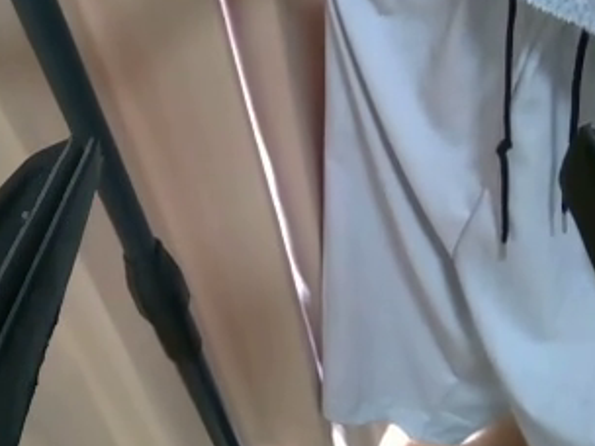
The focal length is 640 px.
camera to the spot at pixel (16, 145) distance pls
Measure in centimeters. Estimated at 52.5 centimeters.
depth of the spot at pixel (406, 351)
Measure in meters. About 0.682 meters.
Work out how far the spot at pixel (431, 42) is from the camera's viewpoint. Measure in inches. 17.9 inches.
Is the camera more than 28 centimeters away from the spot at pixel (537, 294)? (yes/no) yes
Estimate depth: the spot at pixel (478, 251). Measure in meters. It's about 0.554 meters away.
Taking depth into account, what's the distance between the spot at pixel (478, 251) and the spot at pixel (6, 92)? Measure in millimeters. 413 millimeters or so.
